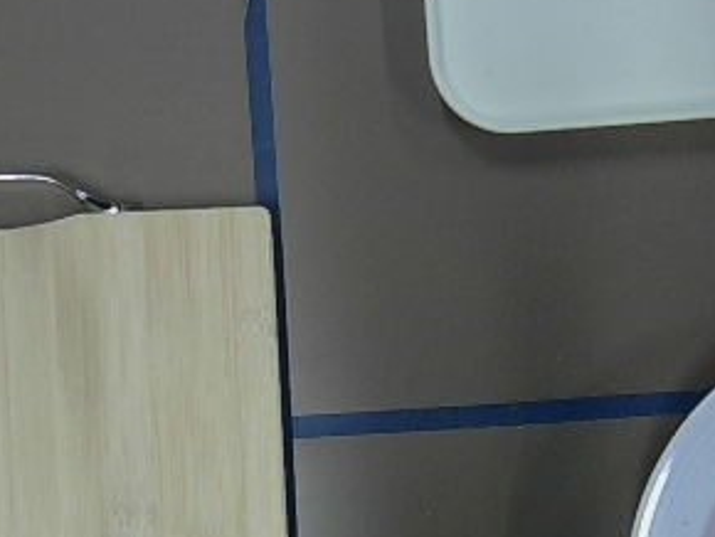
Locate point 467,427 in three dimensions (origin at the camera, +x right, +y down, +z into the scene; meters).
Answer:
(0.047, 0.068, 0.489)

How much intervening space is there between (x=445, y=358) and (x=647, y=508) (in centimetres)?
10.5

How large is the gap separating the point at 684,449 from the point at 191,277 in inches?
8.44

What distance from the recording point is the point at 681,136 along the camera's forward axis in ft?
1.646

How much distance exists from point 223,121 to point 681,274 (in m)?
0.207

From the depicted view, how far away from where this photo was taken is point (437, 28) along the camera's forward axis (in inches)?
19.67

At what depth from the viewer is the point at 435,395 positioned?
0.490 meters

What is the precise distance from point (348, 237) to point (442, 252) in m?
0.041

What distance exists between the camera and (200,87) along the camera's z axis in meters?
0.500

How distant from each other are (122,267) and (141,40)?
0.323 ft

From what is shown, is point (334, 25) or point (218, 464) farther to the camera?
point (334, 25)

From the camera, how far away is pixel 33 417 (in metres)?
0.474

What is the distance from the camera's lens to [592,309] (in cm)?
49.5

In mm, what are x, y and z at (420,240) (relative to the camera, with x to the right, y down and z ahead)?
(27, -12, 496)

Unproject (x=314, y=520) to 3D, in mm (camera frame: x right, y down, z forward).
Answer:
(-19, 109, 484)

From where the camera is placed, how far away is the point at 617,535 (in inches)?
19.15

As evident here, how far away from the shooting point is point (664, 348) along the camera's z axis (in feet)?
1.620

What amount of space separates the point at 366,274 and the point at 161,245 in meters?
0.088

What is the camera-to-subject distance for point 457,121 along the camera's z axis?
500mm
